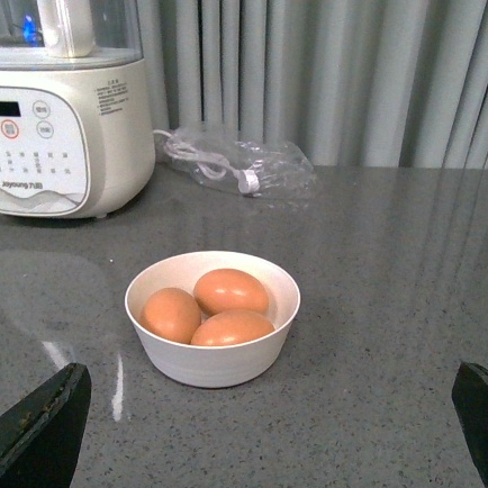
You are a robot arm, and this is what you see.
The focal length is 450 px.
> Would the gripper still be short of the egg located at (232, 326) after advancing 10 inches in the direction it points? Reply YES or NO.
NO.
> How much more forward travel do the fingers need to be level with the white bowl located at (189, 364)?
About 5.1 inches.
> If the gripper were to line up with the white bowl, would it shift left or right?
Left.
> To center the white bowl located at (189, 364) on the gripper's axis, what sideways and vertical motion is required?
1.2 inches left, then 4.4 inches down.
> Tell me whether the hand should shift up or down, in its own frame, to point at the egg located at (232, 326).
Down.
